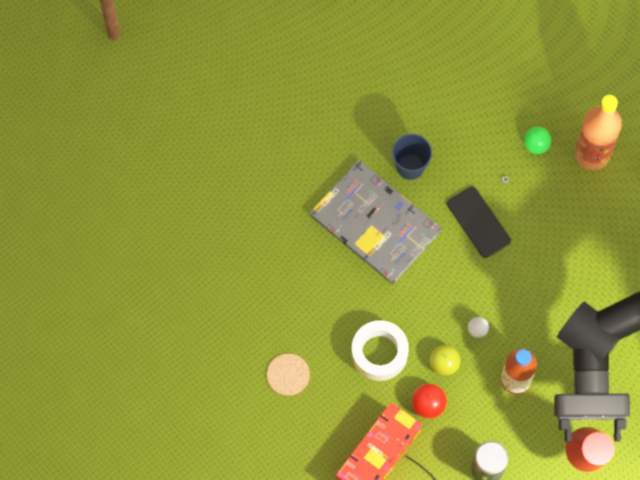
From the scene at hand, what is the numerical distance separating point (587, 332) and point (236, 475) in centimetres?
78.3

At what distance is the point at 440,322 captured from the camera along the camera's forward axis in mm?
4679

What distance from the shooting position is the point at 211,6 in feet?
16.051

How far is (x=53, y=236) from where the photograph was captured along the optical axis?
4.736 metres

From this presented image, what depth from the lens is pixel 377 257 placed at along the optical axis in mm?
4702

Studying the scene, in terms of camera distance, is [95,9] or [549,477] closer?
[549,477]

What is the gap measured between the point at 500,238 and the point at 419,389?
1.254 ft

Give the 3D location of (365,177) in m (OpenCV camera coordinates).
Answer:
(0.096, -0.132, 4.755)

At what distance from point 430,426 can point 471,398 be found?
0.339ft

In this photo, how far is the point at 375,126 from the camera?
4.809m

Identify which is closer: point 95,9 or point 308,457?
point 308,457

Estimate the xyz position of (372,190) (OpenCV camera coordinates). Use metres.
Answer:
(0.111, -0.104, 4.746)

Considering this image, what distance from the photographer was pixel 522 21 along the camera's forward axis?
488.0 cm

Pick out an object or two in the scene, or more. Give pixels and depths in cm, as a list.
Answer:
- phone (478, 222): 473.5 cm

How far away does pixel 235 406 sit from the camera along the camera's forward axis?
462.6 cm

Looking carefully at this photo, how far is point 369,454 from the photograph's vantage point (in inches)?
178.27

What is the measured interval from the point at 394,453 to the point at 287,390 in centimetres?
26.8
